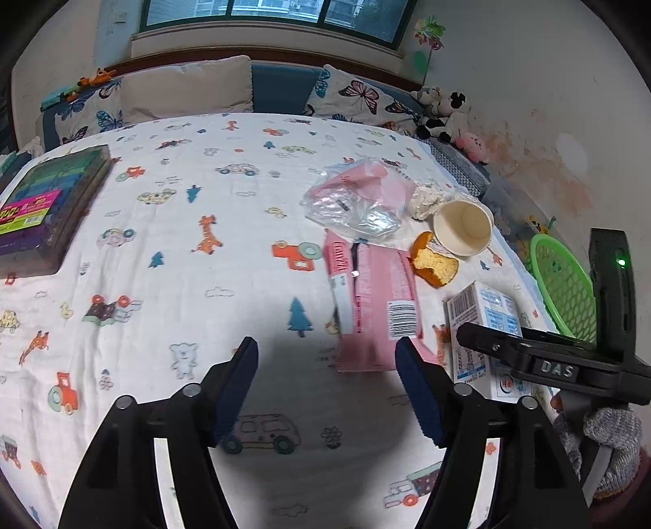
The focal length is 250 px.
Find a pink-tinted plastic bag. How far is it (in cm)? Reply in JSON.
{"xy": [378, 311], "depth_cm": 18.2}
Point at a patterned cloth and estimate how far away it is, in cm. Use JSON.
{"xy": [170, 272], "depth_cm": 17.9}
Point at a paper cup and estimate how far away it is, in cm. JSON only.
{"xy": [462, 223], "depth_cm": 27.4}
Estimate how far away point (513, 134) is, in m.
0.823
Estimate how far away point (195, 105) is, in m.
0.733
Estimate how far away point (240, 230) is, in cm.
22.2
